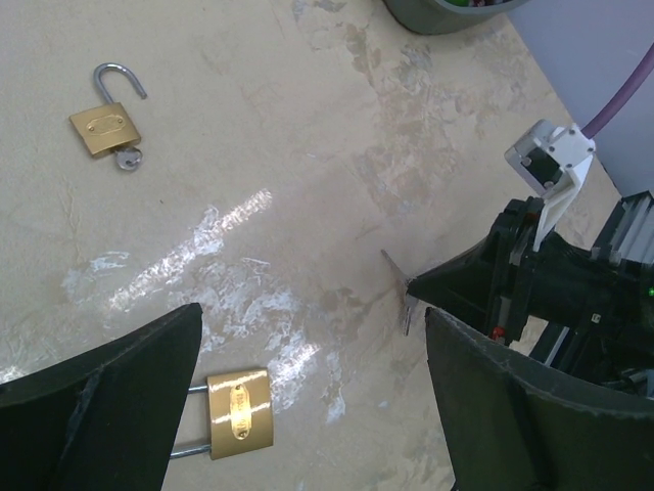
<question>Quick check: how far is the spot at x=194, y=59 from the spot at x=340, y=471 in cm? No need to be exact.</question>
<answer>37 cm</answer>
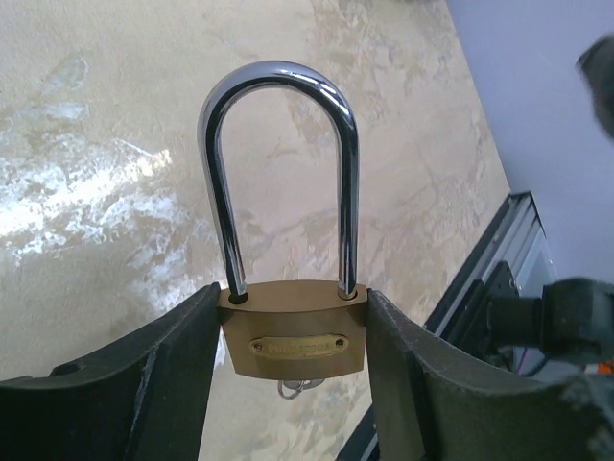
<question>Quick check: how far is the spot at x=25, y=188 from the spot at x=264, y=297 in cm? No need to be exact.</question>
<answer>14 cm</answer>
